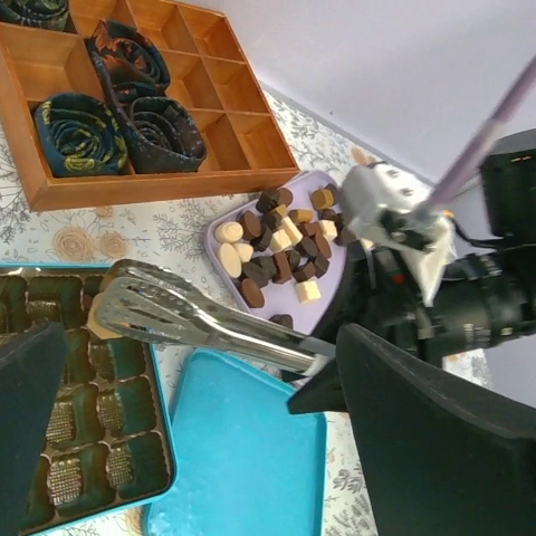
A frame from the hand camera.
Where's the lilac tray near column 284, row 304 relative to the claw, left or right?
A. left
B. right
B. right
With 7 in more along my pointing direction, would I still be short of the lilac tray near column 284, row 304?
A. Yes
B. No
A. Yes
